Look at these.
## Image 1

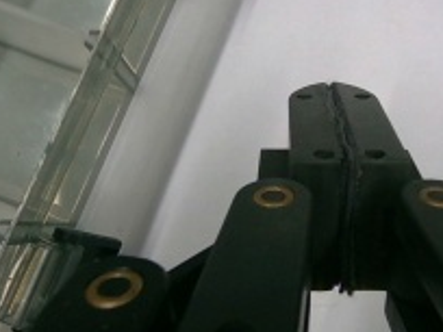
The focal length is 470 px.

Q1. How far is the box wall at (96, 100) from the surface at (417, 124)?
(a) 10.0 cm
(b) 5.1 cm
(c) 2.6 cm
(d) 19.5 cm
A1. (a) 10.0 cm

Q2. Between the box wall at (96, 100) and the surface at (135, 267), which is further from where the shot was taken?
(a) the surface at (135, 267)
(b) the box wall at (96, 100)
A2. (b) the box wall at (96, 100)

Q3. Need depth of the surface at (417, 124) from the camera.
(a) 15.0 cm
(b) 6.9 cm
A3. (a) 15.0 cm

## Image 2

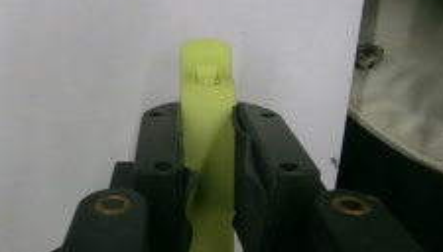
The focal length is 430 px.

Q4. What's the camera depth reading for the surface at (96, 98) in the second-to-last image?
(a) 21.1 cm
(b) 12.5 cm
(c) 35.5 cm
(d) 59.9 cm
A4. (b) 12.5 cm

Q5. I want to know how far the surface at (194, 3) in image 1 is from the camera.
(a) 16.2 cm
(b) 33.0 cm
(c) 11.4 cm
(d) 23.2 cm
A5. (a) 16.2 cm

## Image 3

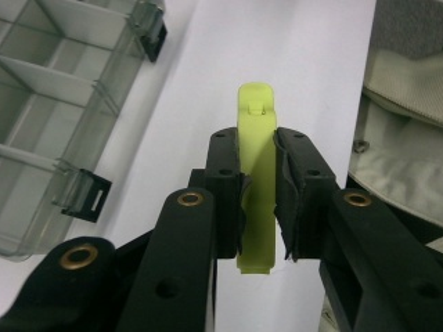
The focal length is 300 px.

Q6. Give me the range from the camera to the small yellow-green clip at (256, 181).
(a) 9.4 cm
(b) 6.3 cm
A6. (a) 9.4 cm

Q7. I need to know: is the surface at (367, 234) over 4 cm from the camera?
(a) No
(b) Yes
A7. (b) Yes

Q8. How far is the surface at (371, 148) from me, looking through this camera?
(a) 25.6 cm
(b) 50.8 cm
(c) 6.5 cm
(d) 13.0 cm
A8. (a) 25.6 cm

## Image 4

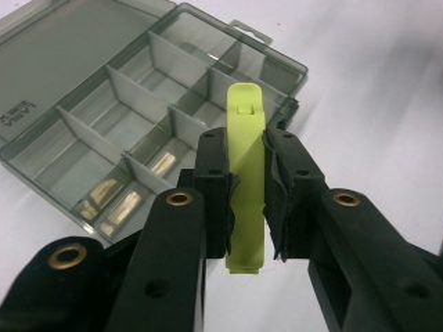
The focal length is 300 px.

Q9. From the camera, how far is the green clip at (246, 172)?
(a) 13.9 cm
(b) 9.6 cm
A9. (b) 9.6 cm

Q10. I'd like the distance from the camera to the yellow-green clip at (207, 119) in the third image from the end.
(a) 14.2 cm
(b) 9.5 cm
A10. (b) 9.5 cm

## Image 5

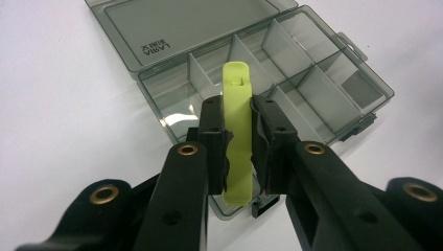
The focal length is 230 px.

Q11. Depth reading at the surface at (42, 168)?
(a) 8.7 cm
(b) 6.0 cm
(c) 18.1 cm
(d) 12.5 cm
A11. (c) 18.1 cm

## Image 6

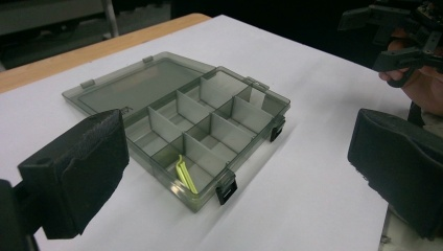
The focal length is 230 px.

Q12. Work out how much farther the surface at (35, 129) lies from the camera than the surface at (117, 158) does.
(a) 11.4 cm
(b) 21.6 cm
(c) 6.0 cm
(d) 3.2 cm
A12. (b) 21.6 cm

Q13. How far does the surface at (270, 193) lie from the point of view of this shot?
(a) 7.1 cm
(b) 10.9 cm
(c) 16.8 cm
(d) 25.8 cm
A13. (d) 25.8 cm

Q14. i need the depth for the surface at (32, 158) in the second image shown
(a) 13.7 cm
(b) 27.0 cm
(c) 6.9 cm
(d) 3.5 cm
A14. (a) 13.7 cm

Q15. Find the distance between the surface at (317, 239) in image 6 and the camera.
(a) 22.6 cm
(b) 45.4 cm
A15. (a) 22.6 cm

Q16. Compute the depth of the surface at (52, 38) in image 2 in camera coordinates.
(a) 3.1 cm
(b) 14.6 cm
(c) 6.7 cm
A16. (b) 14.6 cm

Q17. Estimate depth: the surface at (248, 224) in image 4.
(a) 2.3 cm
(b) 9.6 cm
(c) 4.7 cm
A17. (b) 9.6 cm

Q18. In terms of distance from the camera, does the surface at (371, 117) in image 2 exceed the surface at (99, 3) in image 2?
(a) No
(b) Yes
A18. (b) Yes

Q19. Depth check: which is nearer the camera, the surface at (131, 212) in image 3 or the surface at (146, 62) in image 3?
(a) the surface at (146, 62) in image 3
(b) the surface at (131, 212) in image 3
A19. (b) the surface at (131, 212) in image 3

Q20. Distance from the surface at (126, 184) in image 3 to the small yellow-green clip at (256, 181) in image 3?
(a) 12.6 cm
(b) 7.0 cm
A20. (a) 12.6 cm

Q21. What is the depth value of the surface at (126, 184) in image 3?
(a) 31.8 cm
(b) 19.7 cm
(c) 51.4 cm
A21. (b) 19.7 cm

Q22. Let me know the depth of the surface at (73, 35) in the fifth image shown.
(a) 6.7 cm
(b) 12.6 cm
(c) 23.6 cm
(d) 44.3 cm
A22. (c) 23.6 cm

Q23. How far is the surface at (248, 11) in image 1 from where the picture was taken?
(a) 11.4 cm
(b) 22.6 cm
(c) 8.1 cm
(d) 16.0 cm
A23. (d) 16.0 cm

